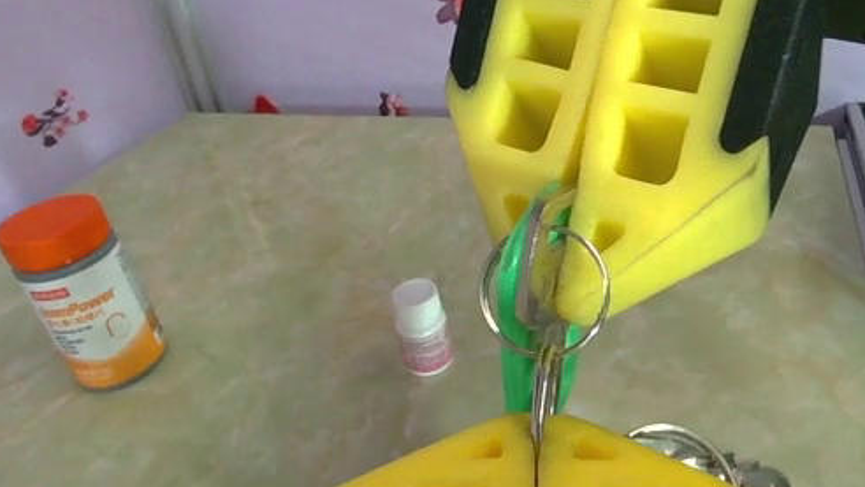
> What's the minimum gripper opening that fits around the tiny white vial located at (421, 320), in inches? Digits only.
1.0
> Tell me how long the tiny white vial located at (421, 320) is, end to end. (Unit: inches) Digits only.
2.2
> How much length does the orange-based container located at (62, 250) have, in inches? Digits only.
4.5
